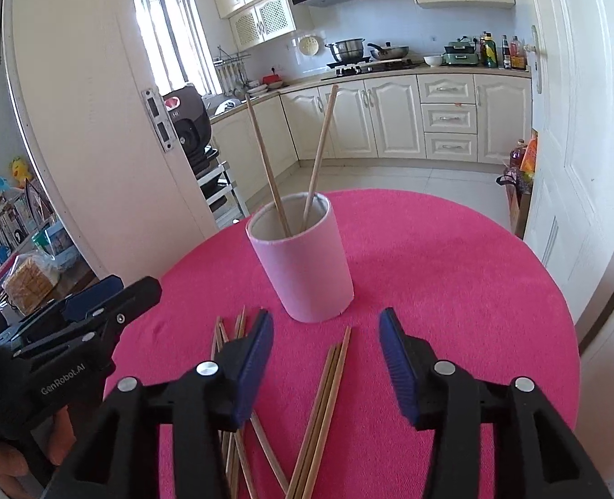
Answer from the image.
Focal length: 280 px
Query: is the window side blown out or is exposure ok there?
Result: The window at the upper left is very bright and looks overexposed, while the rest of the scene is clearly lit.
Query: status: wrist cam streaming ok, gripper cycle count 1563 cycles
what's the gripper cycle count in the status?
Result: The gripper cycle count is 1563 cycles.
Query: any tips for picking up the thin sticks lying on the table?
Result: Line the jaws up across a single stick and close gently near its middle, since several lie close together and could be grabbed at once.
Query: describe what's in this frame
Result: A black gripper faces a pink-covered round table holding a light pink cup with two sticks in it and more sticks lying loose, with a kitchen with white cabinets behind.
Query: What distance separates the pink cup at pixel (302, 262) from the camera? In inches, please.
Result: 9.3 in
